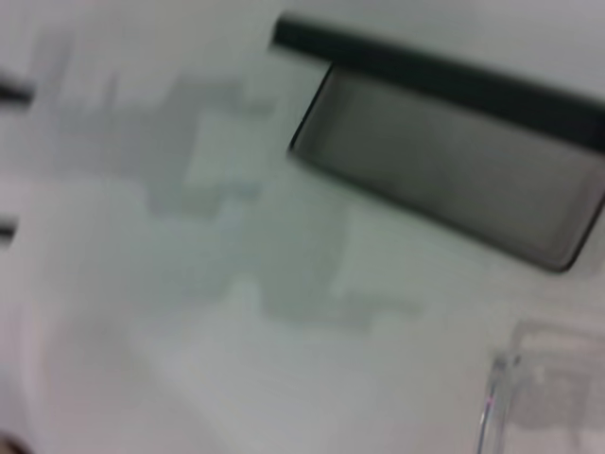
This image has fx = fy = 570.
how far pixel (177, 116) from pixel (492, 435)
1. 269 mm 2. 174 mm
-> 1. 269 mm
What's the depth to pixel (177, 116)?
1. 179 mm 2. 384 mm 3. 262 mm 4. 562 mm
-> 2. 384 mm
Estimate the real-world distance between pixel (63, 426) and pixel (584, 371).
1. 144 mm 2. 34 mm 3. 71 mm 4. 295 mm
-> 4. 295 mm
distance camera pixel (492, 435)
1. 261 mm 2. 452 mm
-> 1. 261 mm
